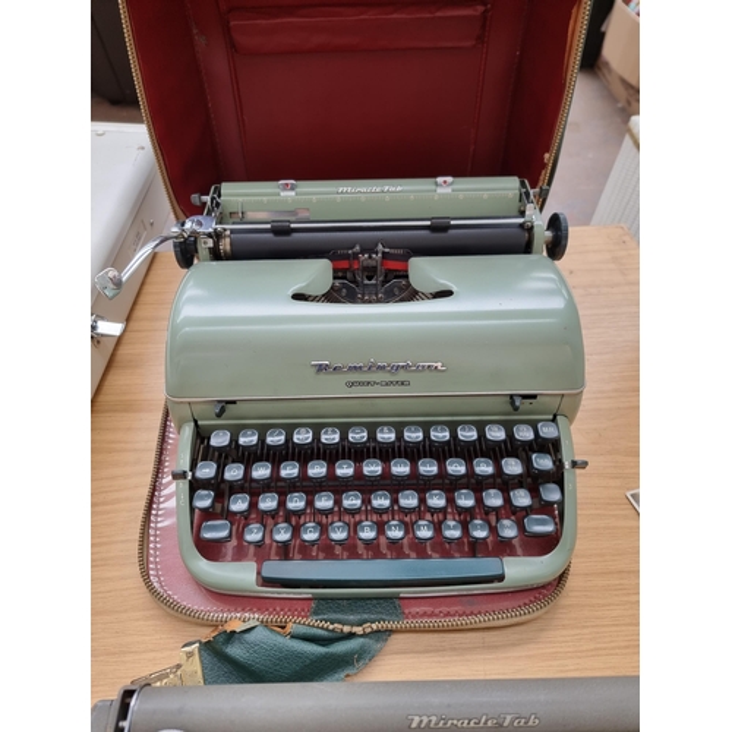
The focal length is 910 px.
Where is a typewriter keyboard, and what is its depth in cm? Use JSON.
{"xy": [376, 501], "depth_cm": 61.3}
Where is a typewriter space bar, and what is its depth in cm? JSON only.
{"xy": [382, 571], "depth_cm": 61.4}
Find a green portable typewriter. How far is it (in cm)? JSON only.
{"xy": [375, 388], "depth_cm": 62.9}
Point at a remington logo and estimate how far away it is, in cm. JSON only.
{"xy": [375, 366], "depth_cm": 62.1}
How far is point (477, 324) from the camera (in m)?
0.618
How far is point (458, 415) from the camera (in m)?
0.646
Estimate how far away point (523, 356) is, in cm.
61.9
